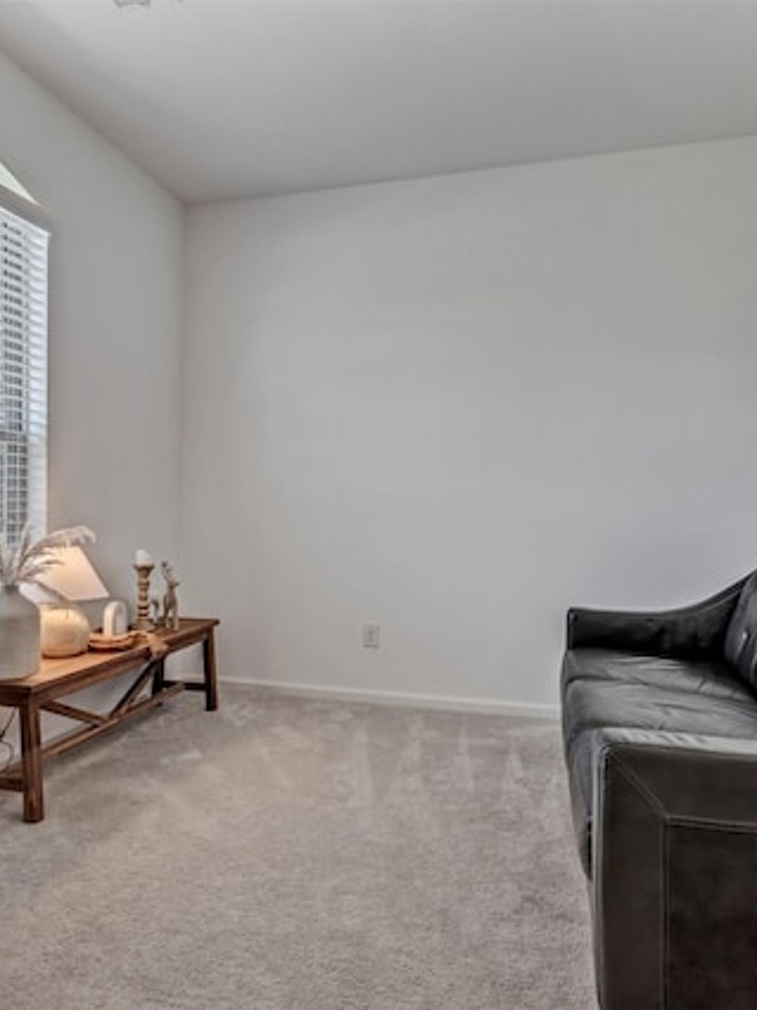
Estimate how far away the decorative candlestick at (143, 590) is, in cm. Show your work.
Opposite edges: (144, 550), (144, 631)
Actual size ≈ 36.8 cm
Size in the image = 631 - 550 = 81 px
Focal length ≈ 730 px
Depth = focal length * actual size / size in the image = 730 * 36.8 / 81 = 331.7 cm
